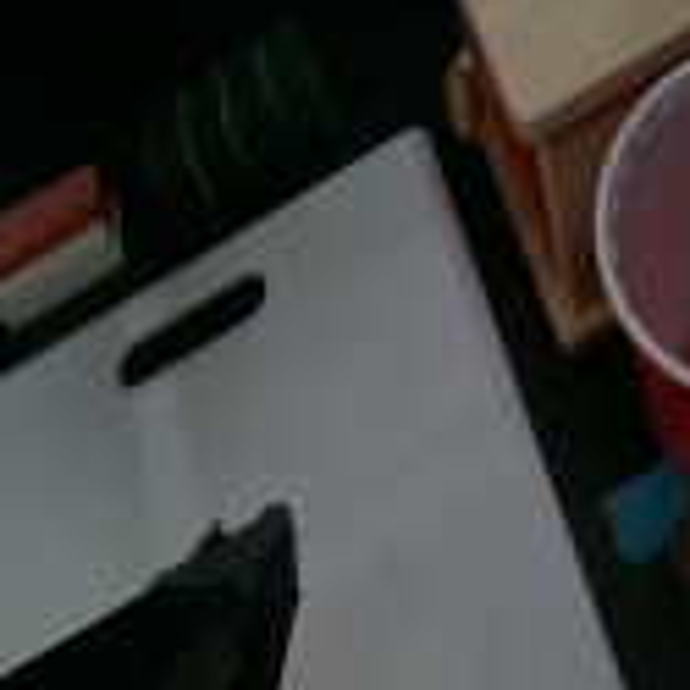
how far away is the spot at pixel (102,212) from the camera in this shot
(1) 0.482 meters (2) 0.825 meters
(1) 0.482 meters
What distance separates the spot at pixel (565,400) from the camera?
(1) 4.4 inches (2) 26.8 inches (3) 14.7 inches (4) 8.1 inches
(3) 14.7 inches
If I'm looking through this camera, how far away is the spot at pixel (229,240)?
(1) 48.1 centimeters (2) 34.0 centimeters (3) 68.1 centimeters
(1) 48.1 centimeters
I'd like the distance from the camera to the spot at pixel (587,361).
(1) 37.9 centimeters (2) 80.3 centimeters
(1) 37.9 centimeters
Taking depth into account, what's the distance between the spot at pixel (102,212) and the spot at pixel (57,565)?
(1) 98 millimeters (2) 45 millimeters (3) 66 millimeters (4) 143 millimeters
(4) 143 millimeters
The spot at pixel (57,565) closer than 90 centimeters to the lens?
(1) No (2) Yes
(2) Yes
